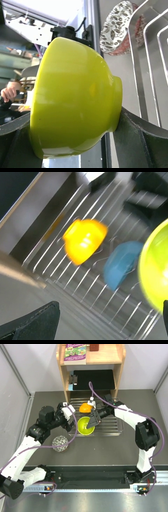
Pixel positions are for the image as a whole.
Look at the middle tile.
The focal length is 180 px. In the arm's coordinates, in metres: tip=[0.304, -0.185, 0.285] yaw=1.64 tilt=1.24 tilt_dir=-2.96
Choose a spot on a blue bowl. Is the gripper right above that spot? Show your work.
Blue bowl: at (121, 263)
Where the gripper would land: (149, 330)
Offset right in the image ≈ -0.033 m
Offset up in the image ≈ 0.119 m
Image right, in the arm's axes = (cos(yaw), sin(yaw)) = (cos(1.64), sin(1.64)) = (-0.069, 0.998)
Image up, in the arm's axes = (-sin(yaw), cos(yaw)) = (-0.998, -0.069)
Move = offset right * image right + offset up * image up = -0.033 * (-0.069, 0.998) + 0.119 * (-0.998, -0.069) = (-0.116, -0.041) m
Target = tip + move = (0.304, -0.185) + (-0.116, -0.041) = (0.188, -0.226) m
Distance to move = sqrt((-0.116)^2 + (-0.041)^2) = 0.123 m
Lined up (within 0.02 m)? 0.123 >= 0.02, so no
